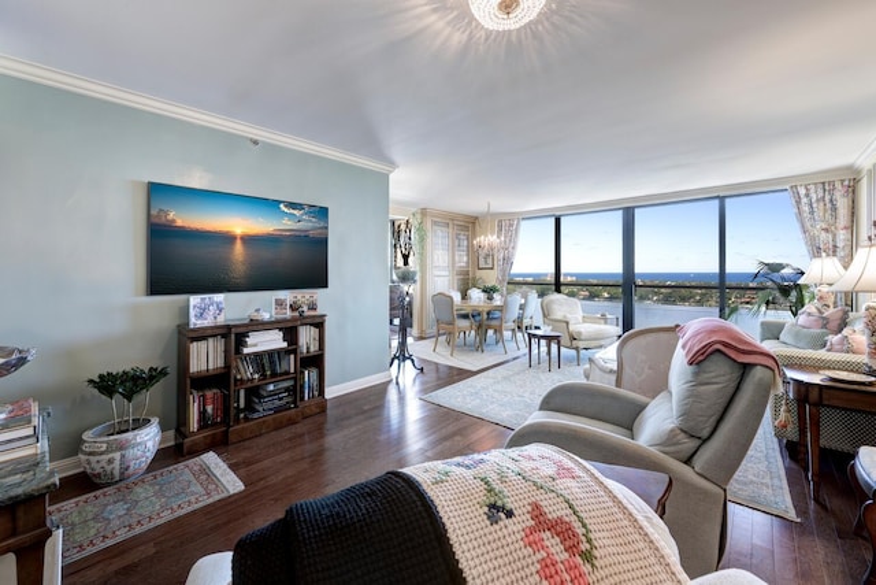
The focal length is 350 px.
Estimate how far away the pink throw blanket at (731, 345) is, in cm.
134.2
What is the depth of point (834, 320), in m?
3.252
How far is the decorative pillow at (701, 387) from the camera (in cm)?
131.8
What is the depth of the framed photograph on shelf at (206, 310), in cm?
268.9
